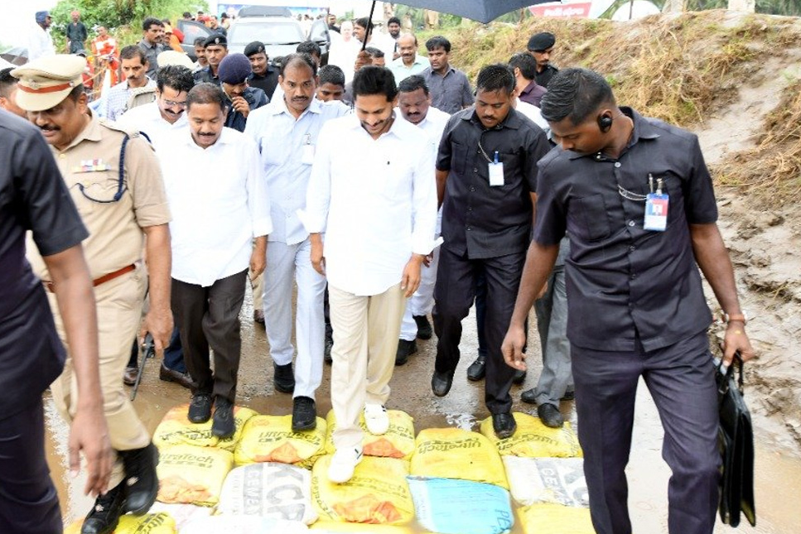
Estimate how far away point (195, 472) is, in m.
3.492
